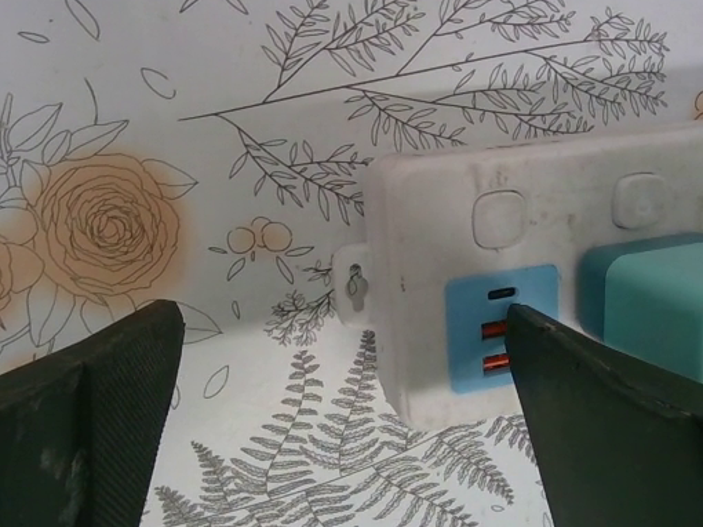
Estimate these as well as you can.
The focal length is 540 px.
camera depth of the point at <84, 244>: 152 millimeters
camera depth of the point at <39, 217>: 148 millimeters
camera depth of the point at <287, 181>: 160 millimeters
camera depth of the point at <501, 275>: 149 millimeters
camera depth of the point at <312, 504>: 189 millimeters
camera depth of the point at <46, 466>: 81 millimeters
